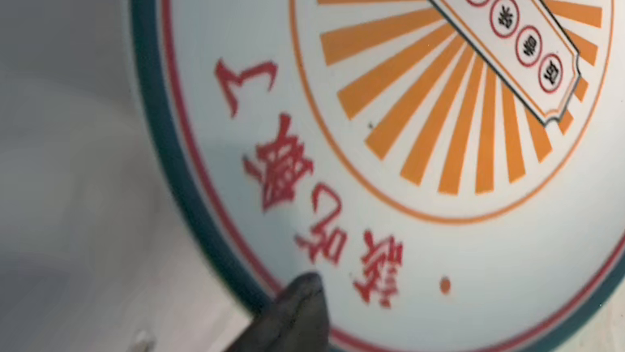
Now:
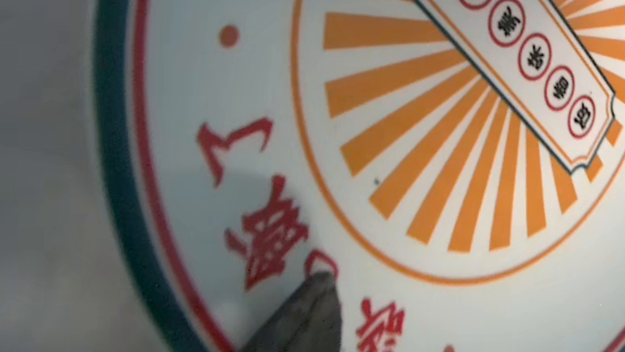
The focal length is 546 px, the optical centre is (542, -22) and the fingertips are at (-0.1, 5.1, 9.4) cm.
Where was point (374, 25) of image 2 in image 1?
out of view
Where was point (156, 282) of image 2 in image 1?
[191, 195]
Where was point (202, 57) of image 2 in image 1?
[216, 3]
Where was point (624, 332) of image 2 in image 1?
[598, 275]
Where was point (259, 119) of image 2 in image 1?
[266, 62]
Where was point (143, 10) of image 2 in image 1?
out of view
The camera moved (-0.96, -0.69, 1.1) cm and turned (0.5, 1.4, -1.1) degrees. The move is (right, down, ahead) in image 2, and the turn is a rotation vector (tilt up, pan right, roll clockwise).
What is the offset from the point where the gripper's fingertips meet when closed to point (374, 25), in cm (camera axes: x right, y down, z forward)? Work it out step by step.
Match in image 1: out of view, so can't triangulate
Estimated depth: about 11.2 cm
Right of the camera = (x - centre x) * depth / focal length = (374 - 542) * 11.2 / 546 = -3.4 cm
Down from the camera = (y - centre y) * depth / focal length = (25 - (-22)) * 11.2 / 546 = 1.0 cm
From the fingertips = (right, down, depth) - fingertips = (-3.4, 1.0, 11.2) - (-0.1, 5.1, 9.4) = (-3.3, -4.1, 1.8) cm
Between the fingers? no
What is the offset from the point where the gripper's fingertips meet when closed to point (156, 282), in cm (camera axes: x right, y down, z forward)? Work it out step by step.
Match in image 1: (191, 195)
Lens distortion: small
Corrected for the turn = (191, 195) rotated by (-0.5, -1.4, 1.1) degrees = (166, 197)
Disparity in y = 197 - 282 = -85 px
Pixels from centre = 197 - (-22) = 219 px
Depth = (focal length * move down - pixels from centre * move ahead) / disparity = (546 * (-0.69) - 219 * 1.1) / (-85) = (-376.74 - 240.9) / (-85) = -617.64 / (-85) = 7.3 cm
Right of the camera: about -5.1 cm
Down from the camera: about 3.8 cm
From the fingertips = (right, down, depth) - fingertips = (-5.1, 3.8, 7.3) - (-0.1, 5.1, 9.4) = (-5.0, -1.3, -2.1) cm
Between the fingers? no
